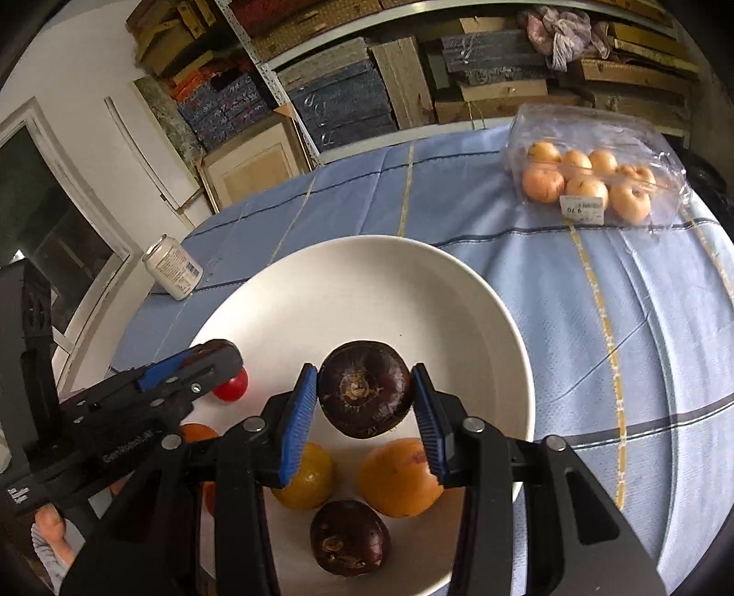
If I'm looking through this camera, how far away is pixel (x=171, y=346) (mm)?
around 298 millimeters

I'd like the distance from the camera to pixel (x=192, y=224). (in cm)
around 127.5 centimeters

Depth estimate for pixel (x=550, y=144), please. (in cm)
around 19.6 centimeters

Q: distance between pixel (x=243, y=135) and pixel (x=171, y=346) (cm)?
around 116.1 centimeters

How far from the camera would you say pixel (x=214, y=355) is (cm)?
around 14.5 centimeters

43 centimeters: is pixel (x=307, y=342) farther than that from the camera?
no

